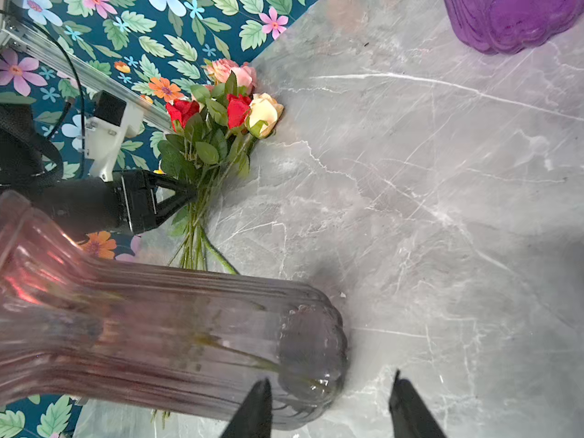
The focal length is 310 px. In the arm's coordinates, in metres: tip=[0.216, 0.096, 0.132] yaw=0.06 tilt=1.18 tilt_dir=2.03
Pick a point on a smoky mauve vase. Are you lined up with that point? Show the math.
Smoky mauve vase: at (49, 318)
Spot straight below the gripper: (474, 413)
Error right in the image ≈ -0.098 m
Error up in the image ≈ 0.027 m
Image right, in the arm's axes = (cos(yaw), sin(yaw)) = (cos(0.06), sin(0.06)) = (0.998, 0.060)
Image up, in the arm's axes = (-sin(yaw), cos(yaw)) = (-0.060, 0.998)
Move = error right × image right + error up × image up = -0.098 × (0.998, 0.060) + 0.027 × (-0.060, 0.998) = (-0.099, 0.021) m
New position = tip + move = (0.216, 0.096) + (-0.099, 0.021) = (0.117, 0.117) m
Distance to move = √((-0.099)² + 0.021²) = 0.101 m
Lined up (within 0.02 m)? 0.101 ≥ 0.02, so no
